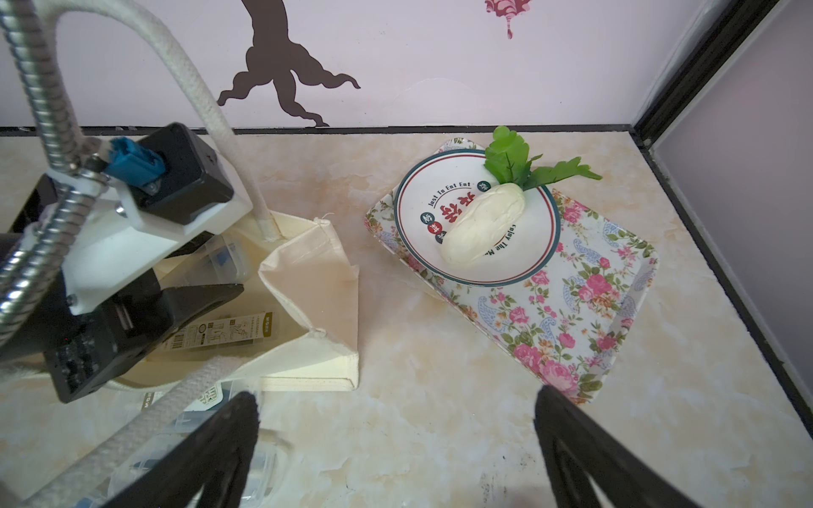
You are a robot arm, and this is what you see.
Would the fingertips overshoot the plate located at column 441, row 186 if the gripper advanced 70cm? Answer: yep
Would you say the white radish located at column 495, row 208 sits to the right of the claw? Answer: yep
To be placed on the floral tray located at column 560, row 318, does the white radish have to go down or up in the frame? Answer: down
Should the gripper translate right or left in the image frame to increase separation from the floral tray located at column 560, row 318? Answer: left
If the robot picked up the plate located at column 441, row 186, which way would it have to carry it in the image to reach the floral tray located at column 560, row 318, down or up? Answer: down
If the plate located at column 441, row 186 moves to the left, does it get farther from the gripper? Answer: nope
